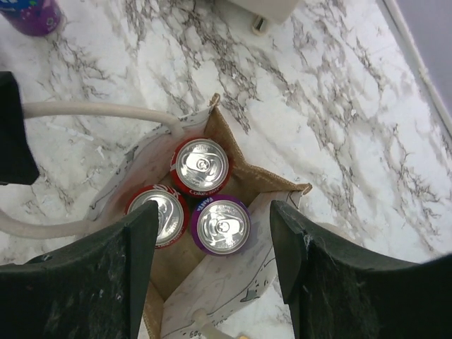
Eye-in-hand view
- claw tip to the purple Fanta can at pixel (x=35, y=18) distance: 14.3 in
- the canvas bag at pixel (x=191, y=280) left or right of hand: left
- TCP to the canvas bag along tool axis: 1.5 in
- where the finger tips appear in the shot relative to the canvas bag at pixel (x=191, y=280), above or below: above
